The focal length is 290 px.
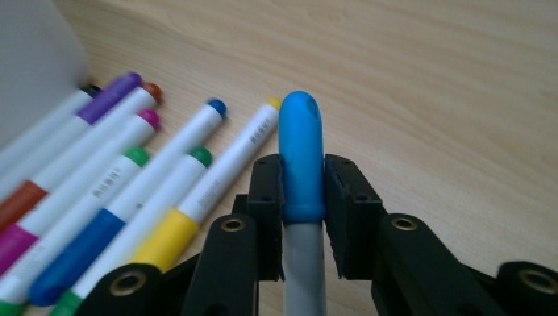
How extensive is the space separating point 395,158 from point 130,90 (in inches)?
6.89

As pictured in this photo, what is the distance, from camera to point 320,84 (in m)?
0.203

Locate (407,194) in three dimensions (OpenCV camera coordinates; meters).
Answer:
(0.072, 0.020, 0.159)

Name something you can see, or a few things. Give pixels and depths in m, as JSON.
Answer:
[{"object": "light-blue marker", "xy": [300, 154], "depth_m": 0.103}]

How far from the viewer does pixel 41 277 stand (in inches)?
5.07

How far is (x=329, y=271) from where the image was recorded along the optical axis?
0.140 meters

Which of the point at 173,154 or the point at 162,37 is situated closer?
the point at 173,154

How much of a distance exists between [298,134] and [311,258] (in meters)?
0.045

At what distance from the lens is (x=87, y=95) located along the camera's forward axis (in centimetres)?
18.6

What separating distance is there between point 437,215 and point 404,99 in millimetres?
82

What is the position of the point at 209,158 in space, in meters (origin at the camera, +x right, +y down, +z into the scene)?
(-0.039, 0.000, 0.163)

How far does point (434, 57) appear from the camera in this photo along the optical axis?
21.4 centimetres

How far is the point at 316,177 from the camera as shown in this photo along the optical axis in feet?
0.322

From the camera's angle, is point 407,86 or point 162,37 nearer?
point 407,86

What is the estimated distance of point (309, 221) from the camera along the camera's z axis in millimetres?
92

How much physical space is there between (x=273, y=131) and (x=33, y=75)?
0.464ft

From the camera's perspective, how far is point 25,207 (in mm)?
147
